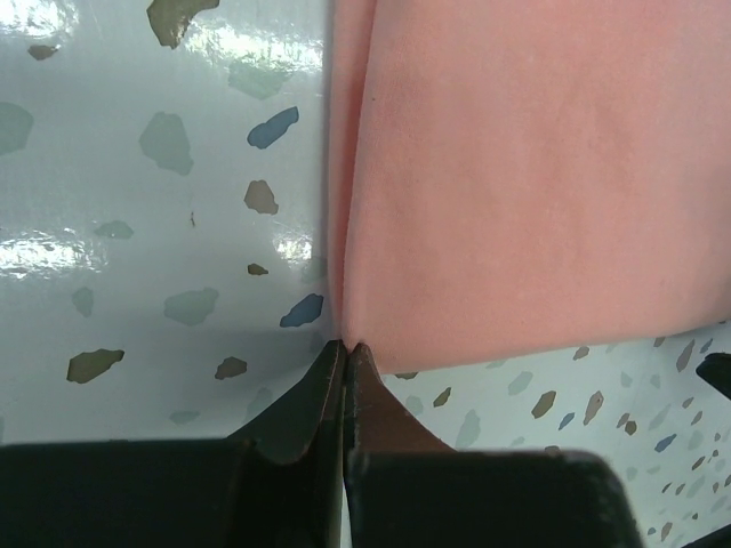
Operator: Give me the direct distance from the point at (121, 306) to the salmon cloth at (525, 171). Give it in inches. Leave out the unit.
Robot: 5.3
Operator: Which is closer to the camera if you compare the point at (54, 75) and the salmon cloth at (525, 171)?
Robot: point at (54, 75)
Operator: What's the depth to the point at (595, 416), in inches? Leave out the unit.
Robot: 9.4
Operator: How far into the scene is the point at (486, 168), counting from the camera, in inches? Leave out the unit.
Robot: 5.8
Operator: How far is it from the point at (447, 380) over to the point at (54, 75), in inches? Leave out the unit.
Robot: 6.3
